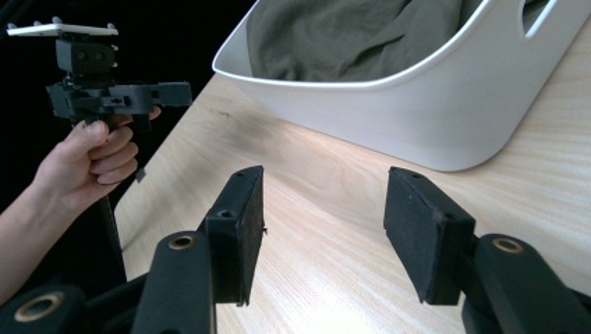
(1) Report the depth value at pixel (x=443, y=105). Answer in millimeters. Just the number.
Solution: 138
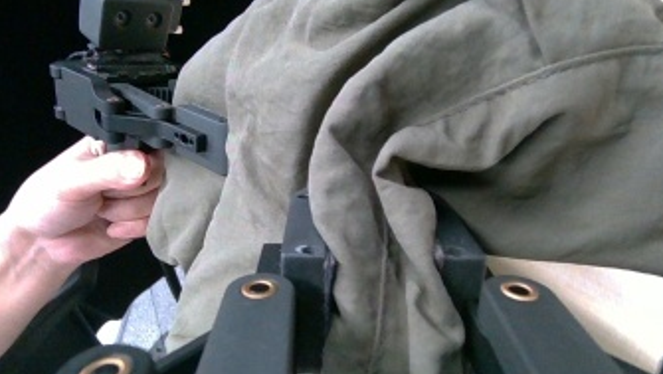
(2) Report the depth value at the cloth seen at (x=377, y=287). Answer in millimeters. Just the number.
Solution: 80
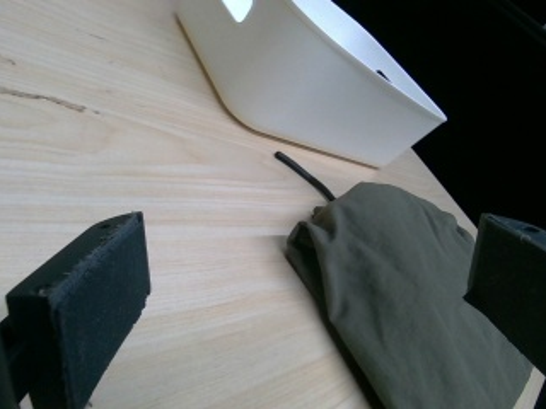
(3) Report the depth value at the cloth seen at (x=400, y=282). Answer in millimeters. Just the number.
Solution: 221
